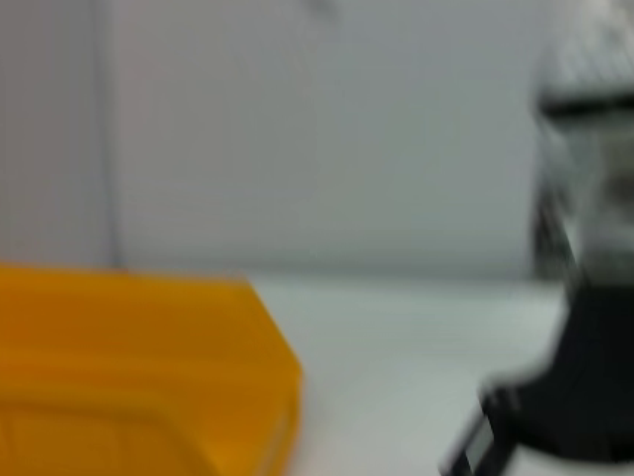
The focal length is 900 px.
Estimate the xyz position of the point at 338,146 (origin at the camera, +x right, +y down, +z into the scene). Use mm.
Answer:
(20, -85, 832)

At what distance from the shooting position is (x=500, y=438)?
1.310ft

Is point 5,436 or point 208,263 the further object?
point 208,263

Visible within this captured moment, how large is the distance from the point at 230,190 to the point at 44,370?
32.0 cm

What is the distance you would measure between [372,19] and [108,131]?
27.1 centimetres

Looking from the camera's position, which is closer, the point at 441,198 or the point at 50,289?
the point at 50,289

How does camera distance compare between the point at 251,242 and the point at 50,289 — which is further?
the point at 251,242

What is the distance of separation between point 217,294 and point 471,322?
277mm

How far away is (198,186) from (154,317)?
0.320m

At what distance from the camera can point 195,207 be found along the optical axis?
0.874 metres

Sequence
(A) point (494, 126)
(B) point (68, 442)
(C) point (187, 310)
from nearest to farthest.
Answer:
(B) point (68, 442) → (C) point (187, 310) → (A) point (494, 126)

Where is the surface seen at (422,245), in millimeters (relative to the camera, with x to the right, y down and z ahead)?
(100, 7, 853)

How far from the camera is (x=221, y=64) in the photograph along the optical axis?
0.820 metres

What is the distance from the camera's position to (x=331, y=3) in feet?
2.592

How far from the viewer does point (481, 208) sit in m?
0.832

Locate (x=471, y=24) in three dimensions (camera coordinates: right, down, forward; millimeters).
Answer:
(133, -185, 780)

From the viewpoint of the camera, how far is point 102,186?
0.861 meters

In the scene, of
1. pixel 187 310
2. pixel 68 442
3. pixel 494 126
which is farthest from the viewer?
pixel 494 126

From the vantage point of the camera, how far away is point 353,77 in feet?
2.655

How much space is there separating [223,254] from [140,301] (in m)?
0.331

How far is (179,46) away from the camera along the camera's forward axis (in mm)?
819

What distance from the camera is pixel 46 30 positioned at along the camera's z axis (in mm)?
723

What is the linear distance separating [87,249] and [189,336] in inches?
12.19
